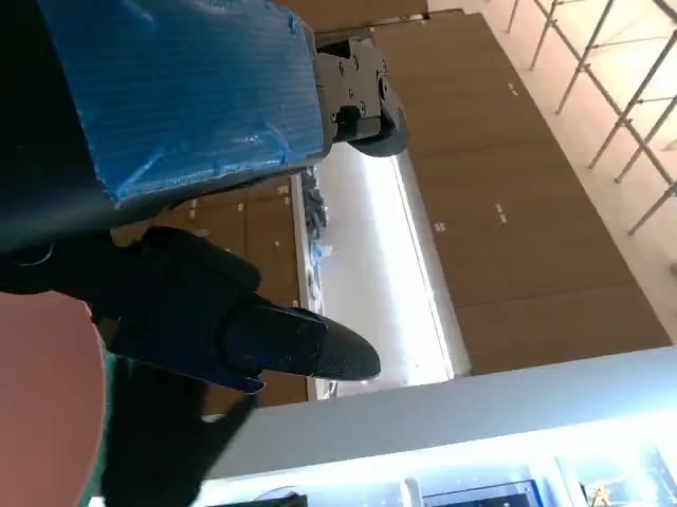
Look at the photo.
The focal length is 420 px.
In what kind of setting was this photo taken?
An indoor room with cabinets
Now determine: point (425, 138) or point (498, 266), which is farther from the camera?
Point (425, 138).
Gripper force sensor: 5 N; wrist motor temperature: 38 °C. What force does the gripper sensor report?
The gripper force sensor reports 5 N.
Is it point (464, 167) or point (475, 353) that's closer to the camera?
Point (475, 353).
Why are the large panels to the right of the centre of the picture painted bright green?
The large panels there are not bright green; they are brown.
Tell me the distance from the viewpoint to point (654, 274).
2.36 metres.
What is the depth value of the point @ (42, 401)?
0.32 metres.
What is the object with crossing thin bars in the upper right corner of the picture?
It is a metal rack or frame made of thin bars.
